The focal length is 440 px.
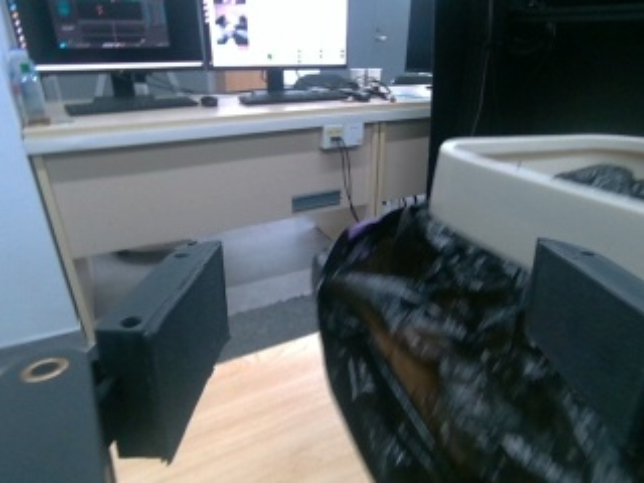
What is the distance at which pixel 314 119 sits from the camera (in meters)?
1.554

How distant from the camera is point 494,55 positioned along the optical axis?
4.526 feet

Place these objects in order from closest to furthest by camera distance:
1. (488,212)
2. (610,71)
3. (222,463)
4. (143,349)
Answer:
(143,349)
(488,212)
(222,463)
(610,71)

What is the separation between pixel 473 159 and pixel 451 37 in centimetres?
138.8

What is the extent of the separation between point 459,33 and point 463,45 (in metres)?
0.041

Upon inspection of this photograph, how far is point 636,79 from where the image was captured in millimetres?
1136

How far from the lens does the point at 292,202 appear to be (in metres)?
1.668

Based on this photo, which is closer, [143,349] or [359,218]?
[143,349]

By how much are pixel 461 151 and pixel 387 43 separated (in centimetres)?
482.8

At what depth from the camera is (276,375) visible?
54.4 cm

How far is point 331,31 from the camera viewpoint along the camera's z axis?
1.798 metres

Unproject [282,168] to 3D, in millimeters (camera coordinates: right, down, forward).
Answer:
(-141, -266, 1590)

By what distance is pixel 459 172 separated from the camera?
0.190 meters

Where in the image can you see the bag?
[429,363]

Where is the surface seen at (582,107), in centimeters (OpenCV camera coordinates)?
(79.5, -40.8, 130.3)

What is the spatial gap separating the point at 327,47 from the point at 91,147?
1.027 m

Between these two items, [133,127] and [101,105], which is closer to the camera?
[133,127]

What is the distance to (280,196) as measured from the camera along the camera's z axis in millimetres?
1634
